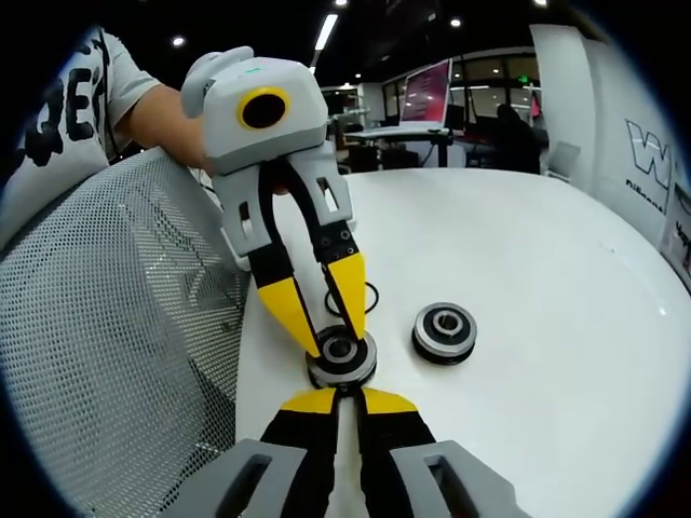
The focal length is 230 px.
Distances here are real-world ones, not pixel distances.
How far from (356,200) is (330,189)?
10.02 inches

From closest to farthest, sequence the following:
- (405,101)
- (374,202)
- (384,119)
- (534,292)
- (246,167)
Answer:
(246,167), (534,292), (374,202), (405,101), (384,119)

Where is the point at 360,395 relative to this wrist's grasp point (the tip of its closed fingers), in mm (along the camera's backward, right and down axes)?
(25, 1, -2)

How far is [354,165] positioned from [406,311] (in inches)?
110.83

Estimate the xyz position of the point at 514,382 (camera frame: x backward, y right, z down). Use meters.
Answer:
(-0.108, 0.109, 0.072)

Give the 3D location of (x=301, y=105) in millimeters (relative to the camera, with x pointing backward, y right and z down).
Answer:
(-91, -24, -86)

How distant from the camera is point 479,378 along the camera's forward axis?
0.118 meters

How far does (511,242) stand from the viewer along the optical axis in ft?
0.781

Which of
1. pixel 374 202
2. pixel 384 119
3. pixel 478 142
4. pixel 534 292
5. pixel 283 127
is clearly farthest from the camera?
pixel 384 119

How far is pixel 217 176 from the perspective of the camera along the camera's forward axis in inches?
4.50

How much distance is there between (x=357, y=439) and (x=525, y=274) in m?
0.220

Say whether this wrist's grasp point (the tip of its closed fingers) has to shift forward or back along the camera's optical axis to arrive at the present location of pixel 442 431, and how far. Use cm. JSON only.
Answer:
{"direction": "back", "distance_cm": 2.9}

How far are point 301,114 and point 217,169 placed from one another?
5.7 cm

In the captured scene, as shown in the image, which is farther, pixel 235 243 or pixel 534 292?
pixel 534 292

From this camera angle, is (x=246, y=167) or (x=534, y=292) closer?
(x=246, y=167)

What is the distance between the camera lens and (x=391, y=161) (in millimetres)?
2061

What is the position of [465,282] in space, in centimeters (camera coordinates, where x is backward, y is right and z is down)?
(-19.0, 10.7, 0.8)

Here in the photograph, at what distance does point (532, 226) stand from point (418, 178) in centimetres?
27.7

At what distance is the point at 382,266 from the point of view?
0.219 metres

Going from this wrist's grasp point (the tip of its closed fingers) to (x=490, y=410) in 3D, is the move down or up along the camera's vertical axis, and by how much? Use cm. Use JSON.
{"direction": "down", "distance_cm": 2.0}

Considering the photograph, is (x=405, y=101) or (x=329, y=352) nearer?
(x=329, y=352)

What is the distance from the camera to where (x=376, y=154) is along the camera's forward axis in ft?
8.044

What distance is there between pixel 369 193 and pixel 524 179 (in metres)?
0.556

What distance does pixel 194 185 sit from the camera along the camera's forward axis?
0.678 ft

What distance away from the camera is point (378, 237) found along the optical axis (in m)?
0.263

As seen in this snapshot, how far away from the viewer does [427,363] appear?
0.133 meters

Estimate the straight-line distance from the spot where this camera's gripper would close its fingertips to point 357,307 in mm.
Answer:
43
